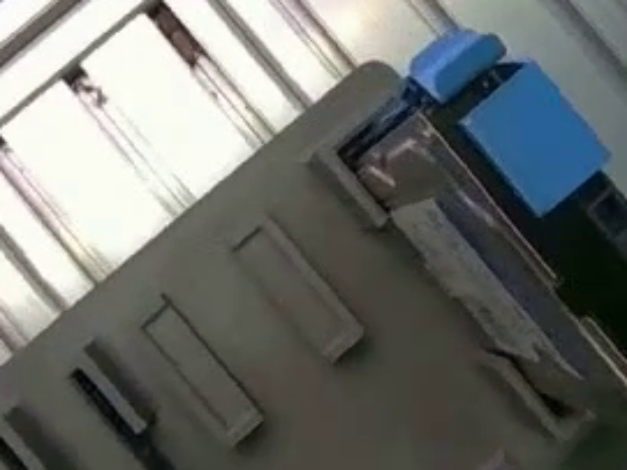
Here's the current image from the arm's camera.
Judging by eye, the spot at (x=142, y=397) is 330 mm from the camera.
In camera coordinates, the spot at (x=202, y=299) has a depth of 333 mm.
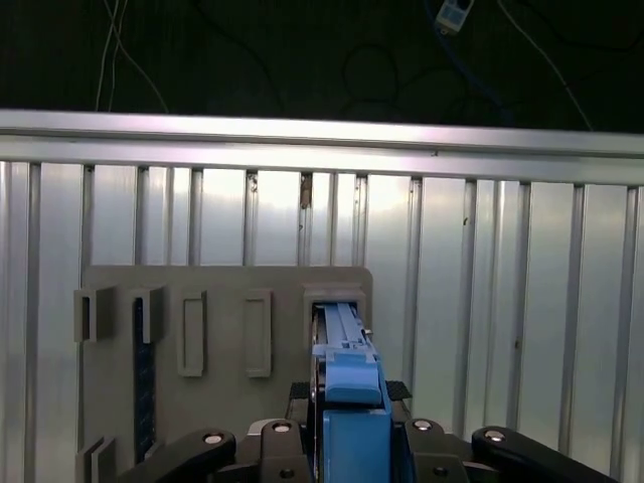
Judging by eye, the spot at (x=413, y=252) is 293 mm from the camera.
In camera coordinates, the spot at (x=169, y=325) has a depth of 282 mm.
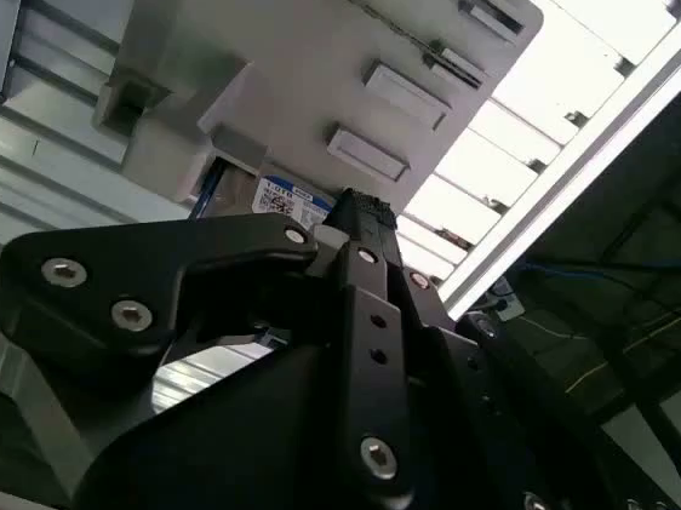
Judging by eye, the spot at (x=182, y=91) is 309 mm from the camera.
In camera coordinates, the spot at (x=479, y=355) has a depth of 99 mm.
